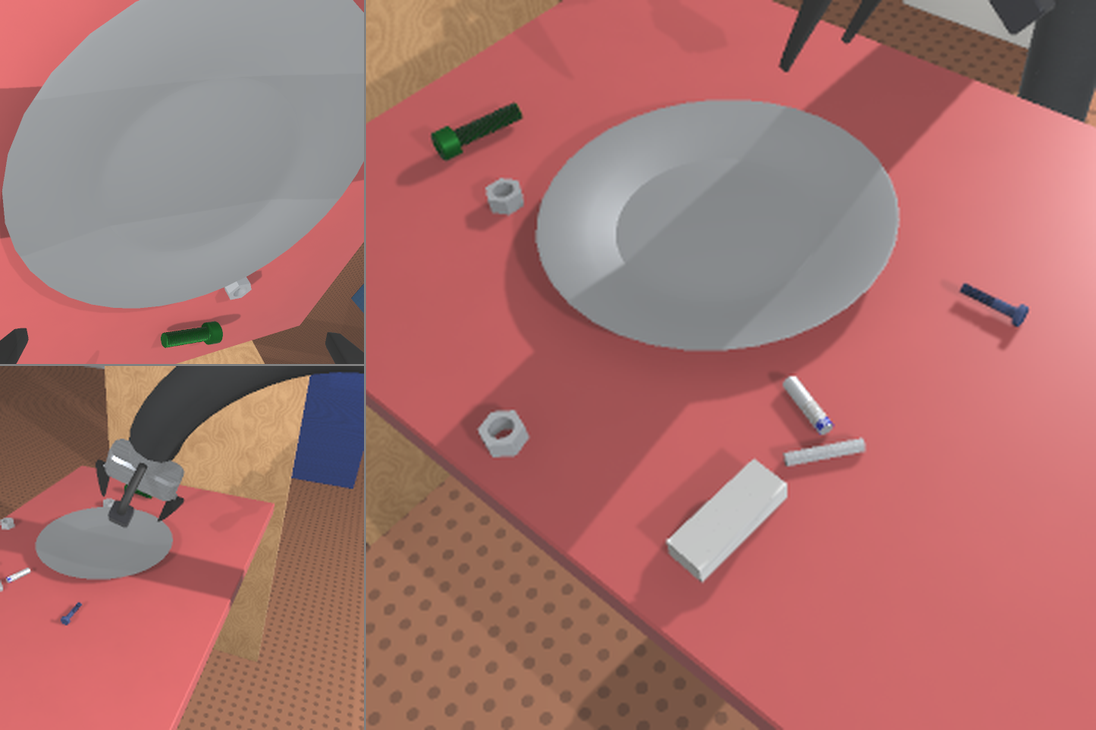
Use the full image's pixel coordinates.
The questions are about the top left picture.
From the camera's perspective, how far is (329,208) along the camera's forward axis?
1.001 feet

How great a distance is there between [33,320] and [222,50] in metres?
0.262

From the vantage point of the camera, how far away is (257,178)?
266 millimetres

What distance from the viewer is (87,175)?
0.198 m

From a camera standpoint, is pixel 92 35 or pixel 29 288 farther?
pixel 29 288

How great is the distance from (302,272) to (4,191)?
0.367m

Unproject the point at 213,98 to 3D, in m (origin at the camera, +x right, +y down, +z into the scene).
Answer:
(0.019, -0.050, 0.202)

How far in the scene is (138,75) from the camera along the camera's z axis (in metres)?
0.167

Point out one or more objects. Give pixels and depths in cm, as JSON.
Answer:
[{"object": "nut", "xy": [239, 291], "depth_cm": 36.9}, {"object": "bolt", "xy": [193, 335], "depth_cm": 38.4}, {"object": "plate", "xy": [191, 146], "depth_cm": 21.9}]

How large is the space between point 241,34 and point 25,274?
0.218 m

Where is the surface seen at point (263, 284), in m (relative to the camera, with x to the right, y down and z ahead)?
(0.097, 0.123, 0.403)

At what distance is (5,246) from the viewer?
21.7 centimetres

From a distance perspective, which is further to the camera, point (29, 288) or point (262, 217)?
point (262, 217)

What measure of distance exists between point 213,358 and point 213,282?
424 mm

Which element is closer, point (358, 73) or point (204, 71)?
point (204, 71)

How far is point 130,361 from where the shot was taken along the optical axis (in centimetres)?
40.3

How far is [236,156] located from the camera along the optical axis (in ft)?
0.790

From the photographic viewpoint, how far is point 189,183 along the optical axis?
24.0cm
